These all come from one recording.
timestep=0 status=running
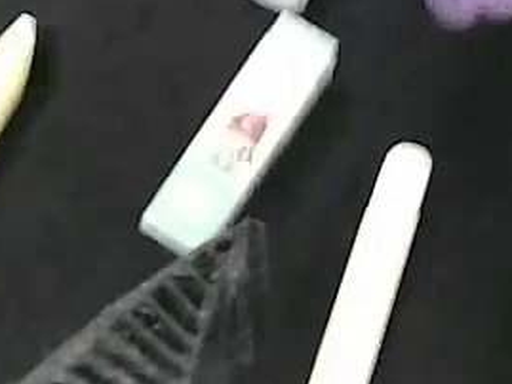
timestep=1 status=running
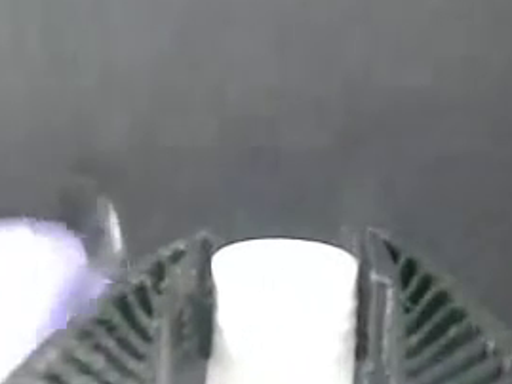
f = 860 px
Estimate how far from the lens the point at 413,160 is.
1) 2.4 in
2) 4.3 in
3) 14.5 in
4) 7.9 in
4
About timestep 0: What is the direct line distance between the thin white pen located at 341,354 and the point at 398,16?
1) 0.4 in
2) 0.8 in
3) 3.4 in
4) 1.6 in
3
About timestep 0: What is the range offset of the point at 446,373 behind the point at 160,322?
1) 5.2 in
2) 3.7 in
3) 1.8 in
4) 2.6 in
2
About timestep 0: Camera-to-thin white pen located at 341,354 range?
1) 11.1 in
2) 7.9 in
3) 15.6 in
2
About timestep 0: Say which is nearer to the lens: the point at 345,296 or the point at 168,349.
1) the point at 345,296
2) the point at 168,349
2
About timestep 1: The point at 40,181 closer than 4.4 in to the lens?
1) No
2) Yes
1
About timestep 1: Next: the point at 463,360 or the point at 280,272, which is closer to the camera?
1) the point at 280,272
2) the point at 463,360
2
